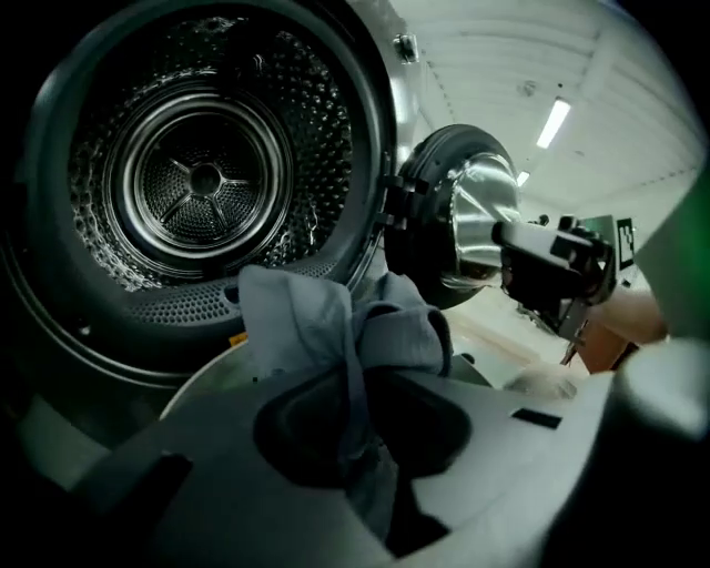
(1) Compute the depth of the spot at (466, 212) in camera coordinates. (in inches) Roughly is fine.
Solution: About 10 inches.
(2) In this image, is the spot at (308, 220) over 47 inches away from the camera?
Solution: Nope
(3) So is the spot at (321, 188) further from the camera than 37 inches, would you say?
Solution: Nope
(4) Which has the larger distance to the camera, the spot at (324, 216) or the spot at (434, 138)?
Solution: Farther: the spot at (324, 216)
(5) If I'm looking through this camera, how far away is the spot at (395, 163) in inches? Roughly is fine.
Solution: About 10 inches.
